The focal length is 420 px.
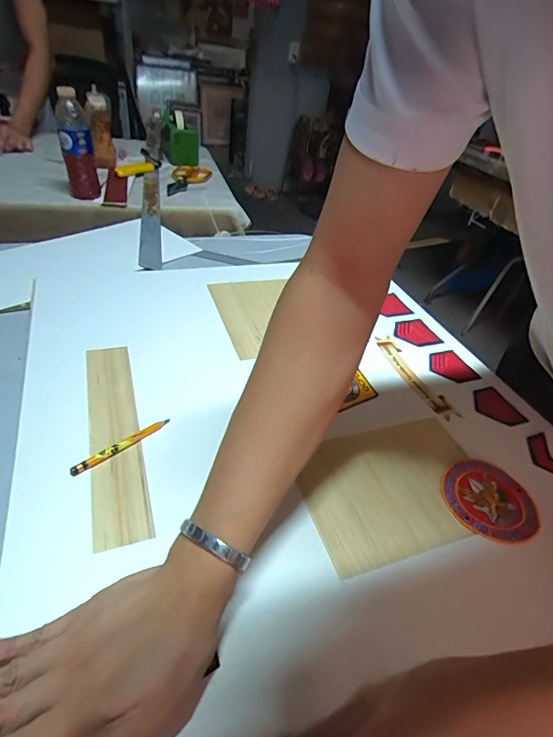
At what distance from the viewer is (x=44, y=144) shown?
3.923 ft

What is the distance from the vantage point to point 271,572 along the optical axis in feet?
1.088

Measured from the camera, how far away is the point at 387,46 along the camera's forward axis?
0.223 metres

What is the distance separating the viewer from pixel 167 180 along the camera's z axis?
42.67 inches

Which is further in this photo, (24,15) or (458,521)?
(24,15)

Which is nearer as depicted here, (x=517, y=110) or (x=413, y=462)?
(x=517, y=110)

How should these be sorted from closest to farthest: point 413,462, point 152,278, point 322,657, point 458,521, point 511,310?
point 322,657, point 458,521, point 413,462, point 152,278, point 511,310

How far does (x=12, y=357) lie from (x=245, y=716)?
0.466 meters

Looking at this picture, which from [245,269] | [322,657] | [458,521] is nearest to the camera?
[322,657]

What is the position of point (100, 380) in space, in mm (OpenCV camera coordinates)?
(-205, 14, 484)

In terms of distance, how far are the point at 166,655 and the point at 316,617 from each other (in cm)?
11.9

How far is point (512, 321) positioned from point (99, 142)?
199.8 centimetres

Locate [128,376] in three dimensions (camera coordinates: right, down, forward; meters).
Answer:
(-0.177, 0.009, 0.497)

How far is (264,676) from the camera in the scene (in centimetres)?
28.1

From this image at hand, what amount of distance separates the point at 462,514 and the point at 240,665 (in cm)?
24.1

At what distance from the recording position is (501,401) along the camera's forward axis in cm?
53.1

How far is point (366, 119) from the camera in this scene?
0.249 meters

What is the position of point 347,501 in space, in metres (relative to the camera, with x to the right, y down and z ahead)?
(0.067, 0.125, 0.392)

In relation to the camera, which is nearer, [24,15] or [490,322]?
[24,15]

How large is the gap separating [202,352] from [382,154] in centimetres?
56.1

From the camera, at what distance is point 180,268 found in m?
0.725

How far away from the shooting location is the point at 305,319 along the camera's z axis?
0.981 feet

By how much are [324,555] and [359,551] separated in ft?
0.105
